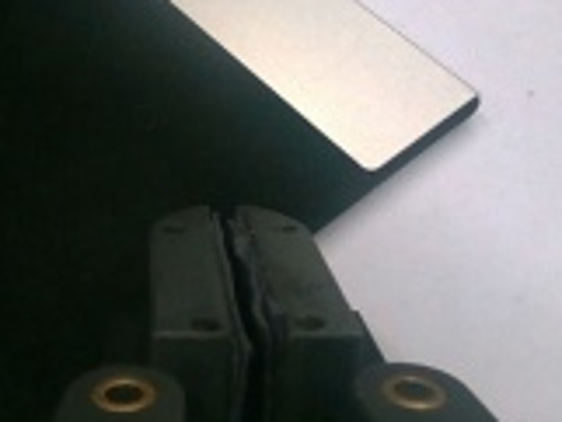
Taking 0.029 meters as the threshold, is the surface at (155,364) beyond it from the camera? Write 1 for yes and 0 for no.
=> 1
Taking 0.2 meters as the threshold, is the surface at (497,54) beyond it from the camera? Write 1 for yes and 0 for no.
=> 0
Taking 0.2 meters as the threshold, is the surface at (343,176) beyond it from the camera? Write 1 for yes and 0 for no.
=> 0
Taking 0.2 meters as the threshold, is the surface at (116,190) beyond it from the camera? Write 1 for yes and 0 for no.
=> 0
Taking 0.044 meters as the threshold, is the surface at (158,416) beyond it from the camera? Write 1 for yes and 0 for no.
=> 1
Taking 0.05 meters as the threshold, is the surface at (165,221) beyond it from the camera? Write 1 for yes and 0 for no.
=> 1
